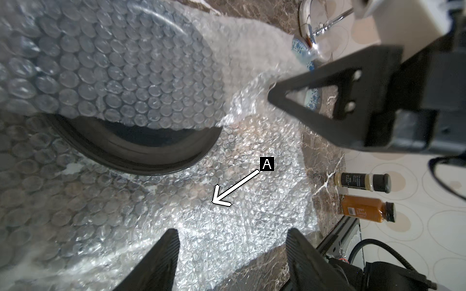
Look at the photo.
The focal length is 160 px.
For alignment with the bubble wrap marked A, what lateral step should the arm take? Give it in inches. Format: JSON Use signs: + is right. {"right_in": -0.7}
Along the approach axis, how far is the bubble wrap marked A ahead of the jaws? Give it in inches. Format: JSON {"value_in": 3.2}
